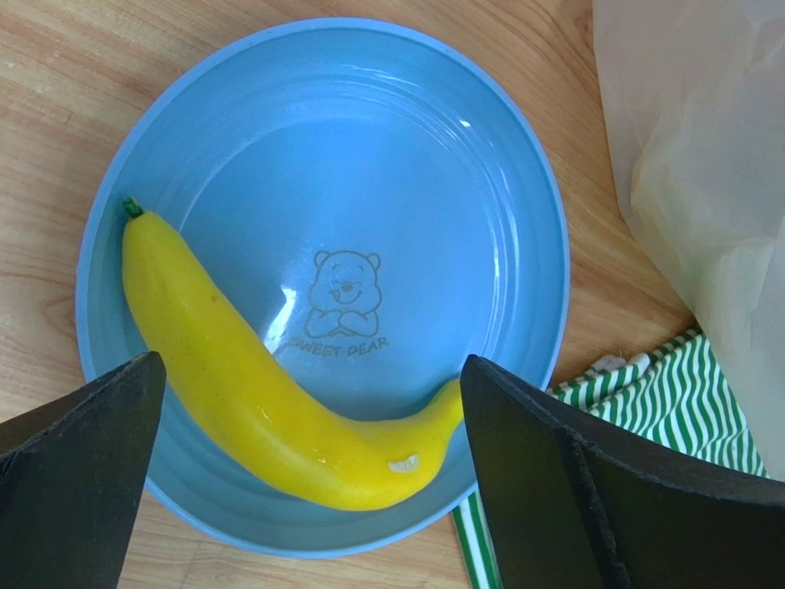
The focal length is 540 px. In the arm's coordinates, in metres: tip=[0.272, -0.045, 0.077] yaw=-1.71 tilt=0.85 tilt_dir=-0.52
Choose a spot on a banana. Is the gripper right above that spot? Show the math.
Banana: at (353, 465)
Where the gripper would land: (273, 349)
Error right in the picture ≈ 0.028 m
Error up in the picture ≈ -0.043 m
Picture right, in the arm's axes = (cos(yaw), sin(yaw)) = (cos(-1.71), sin(-1.71)) = (-0.139, -0.990)
Picture up, in the arm's axes = (-sin(yaw), cos(yaw)) = (0.990, -0.139)
Move = error right × picture right + error up × picture up = 0.028 × (-0.139, -0.990) + (-0.043) × (0.990, -0.139) = (-0.046, -0.022) m
Target = tip + move = (0.272, -0.045) + (-0.046, -0.022) = (0.226, -0.067) m
Distance to move = √((-0.046)² + (-0.022)²) = 0.051 m
Lined up (within 0.02 m)? 0.051 ≥ 0.02, so no
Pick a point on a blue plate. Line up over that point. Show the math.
Blue plate: at (334, 156)
Where the gripper would land: (273, 349)
Error right in the picture ≈ 0.035 m
Error up in the picture ≈ 0.069 m
Picture right, in the arm's axes = (cos(yaw), sin(yaw)) = (cos(-1.71), sin(-1.71)) = (-0.139, -0.990)
Picture up, in the arm's axes = (-sin(yaw), cos(yaw)) = (0.990, -0.139)
Move = error right × picture right + error up × picture up = 0.035 × (-0.139, -0.990) + 0.069 × (0.990, -0.139) = (0.063, -0.044) m
Target = tip + move = (0.272, -0.045) + (0.063, -0.044) = (0.335, -0.089) m
Distance to move = √(0.063² + (-0.044)²) = 0.077 m
Lined up already (within 0.02 m)? 0.077 ≥ 0.02, so no
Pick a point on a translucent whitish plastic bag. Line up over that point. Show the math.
Translucent whitish plastic bag: at (720, 64)
Where the gripper would land: (273, 349)
Error right in the picture ≈ 0.165 m
Error up in the picture ≈ 0.104 m
Picture right, in the arm's axes = (cos(yaw), sin(yaw)) = (cos(-1.71), sin(-1.71)) = (-0.139, -0.990)
Picture up, in the arm's axes = (-sin(yaw), cos(yaw)) = (0.990, -0.139)
Move = error right × picture right + error up × picture up = 0.165 × (-0.139, -0.990) + 0.104 × (0.990, -0.139) = (0.080, -0.178) m
Target = tip + move = (0.272, -0.045) + (0.080, -0.178) = (0.352, -0.223) m
Distance to move = √(0.080² + (-0.178)²) = 0.195 m
Lined up already (within 0.02 m)? 0.195 ≥ 0.02, so no
